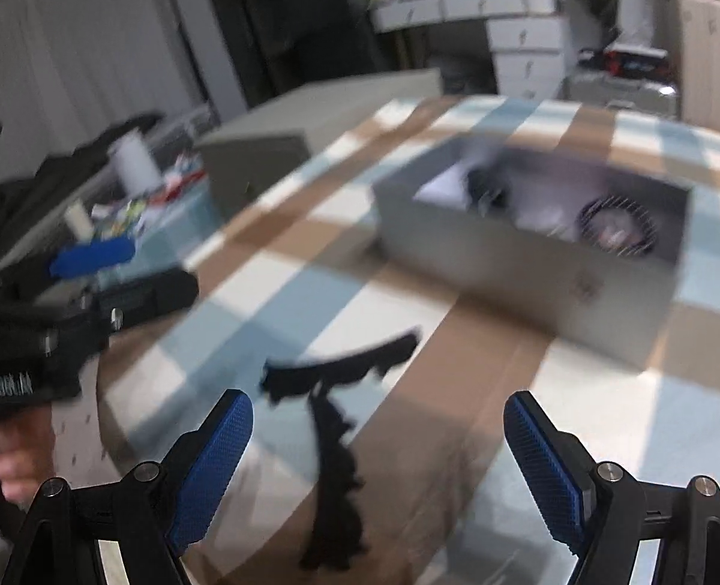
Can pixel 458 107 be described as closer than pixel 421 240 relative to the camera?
No

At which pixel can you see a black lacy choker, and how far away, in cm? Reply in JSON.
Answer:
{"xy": [336, 417], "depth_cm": 17.7}

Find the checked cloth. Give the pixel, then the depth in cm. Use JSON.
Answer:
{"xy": [669, 417], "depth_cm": 11.9}

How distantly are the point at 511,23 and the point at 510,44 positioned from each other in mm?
105

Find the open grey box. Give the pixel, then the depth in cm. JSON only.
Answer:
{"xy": [519, 267], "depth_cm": 16.9}

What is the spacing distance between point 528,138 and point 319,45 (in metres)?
1.954

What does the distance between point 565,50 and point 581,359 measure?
1.706 m

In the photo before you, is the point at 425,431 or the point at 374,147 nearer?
the point at 425,431

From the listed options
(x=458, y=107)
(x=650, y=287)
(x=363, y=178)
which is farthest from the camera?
(x=458, y=107)

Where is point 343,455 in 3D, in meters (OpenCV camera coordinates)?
(-0.008, 0.075, 0.159)

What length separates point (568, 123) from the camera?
1.297 feet

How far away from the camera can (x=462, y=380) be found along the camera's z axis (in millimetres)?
175

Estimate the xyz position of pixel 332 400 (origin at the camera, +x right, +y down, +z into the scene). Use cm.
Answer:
(-1.4, 5.6, 18.6)

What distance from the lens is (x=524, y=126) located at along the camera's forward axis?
0.410 m

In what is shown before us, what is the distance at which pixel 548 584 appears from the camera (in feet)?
0.300

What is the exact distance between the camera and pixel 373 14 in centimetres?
152.9

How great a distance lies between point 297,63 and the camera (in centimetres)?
204.2

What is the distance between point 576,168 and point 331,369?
19.5 centimetres

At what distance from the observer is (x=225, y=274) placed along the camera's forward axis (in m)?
0.314

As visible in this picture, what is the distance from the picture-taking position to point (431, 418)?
16.4cm
